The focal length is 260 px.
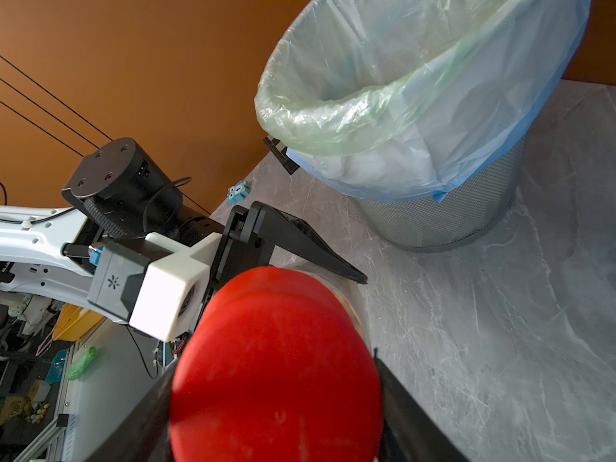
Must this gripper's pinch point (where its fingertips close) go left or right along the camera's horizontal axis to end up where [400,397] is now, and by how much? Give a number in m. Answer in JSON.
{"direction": "right", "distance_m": 0.037}

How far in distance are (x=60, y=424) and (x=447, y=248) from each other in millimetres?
1023

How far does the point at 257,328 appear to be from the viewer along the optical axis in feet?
0.231

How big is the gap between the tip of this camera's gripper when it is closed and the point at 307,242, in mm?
95

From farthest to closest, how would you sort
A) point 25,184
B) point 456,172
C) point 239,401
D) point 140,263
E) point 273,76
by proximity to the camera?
point 25,184 → point 273,76 → point 456,172 → point 140,263 → point 239,401

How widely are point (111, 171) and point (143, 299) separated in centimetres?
11.3

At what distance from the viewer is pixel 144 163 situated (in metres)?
0.181

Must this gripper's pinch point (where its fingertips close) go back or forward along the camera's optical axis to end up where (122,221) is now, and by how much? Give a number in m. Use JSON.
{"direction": "forward", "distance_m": 0.085}

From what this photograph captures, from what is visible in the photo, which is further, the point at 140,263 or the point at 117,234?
the point at 117,234

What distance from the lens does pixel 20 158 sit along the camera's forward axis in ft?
1.661

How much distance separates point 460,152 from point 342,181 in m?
0.104

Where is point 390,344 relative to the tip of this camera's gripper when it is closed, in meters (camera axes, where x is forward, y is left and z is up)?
(0.279, -0.121, -0.096)

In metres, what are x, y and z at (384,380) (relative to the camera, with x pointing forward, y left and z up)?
(0.085, -0.023, -0.043)

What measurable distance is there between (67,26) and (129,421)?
0.723 metres

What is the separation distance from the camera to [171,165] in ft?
2.217

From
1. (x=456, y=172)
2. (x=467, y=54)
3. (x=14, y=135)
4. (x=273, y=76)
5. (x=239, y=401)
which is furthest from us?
(x=14, y=135)

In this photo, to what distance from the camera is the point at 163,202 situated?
196 millimetres

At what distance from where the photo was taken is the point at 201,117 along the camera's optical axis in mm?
656

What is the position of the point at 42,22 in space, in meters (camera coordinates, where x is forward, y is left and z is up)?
(0.432, 0.512, 0.377)

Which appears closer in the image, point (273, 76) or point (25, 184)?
point (273, 76)

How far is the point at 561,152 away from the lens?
0.388m

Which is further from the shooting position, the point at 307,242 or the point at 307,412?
the point at 307,242

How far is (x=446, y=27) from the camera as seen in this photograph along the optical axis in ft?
1.075

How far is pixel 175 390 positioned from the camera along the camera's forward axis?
0.225ft

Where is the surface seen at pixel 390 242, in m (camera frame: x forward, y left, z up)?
(0.435, -0.129, -0.016)

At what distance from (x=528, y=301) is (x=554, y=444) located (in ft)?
0.412

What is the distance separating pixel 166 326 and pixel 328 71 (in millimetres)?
371
